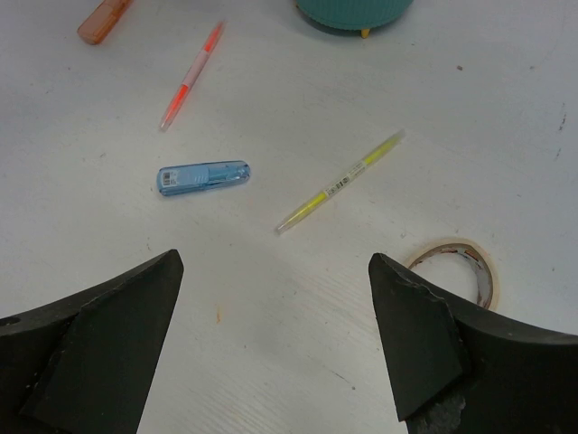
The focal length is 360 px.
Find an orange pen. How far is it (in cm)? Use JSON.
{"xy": [201, 58], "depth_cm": 37.9}
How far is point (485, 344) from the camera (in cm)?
6.4
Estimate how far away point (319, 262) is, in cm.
30.4
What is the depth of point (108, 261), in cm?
31.3
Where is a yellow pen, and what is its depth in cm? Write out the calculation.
Position in the image: (386, 146)
Edges: (276, 232), (403, 133)
Span in the image = √((403 − 276)² + (232 − 133)²) = 161 px
Physical span ≈ 15.7 cm
Depth = focal length × physical span ÷ span in the image = 360 × 15.7 ÷ 161 = 35.1 cm
